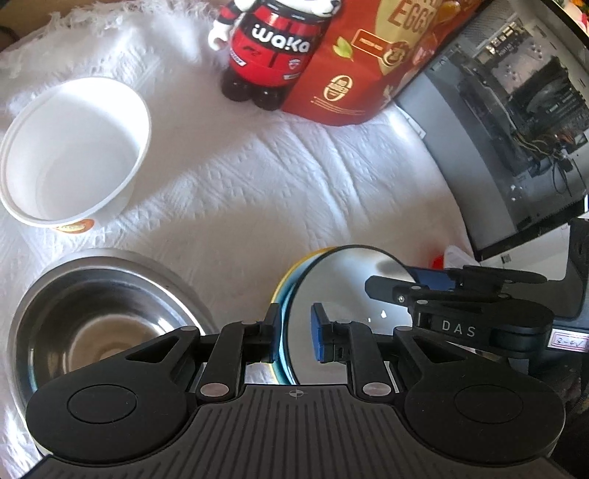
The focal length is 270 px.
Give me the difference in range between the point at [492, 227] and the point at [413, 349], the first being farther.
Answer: 0.283 metres
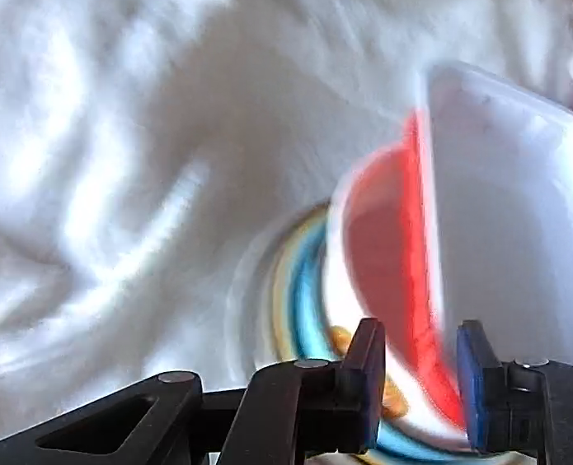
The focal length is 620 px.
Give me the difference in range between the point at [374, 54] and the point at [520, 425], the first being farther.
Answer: 0.371 metres
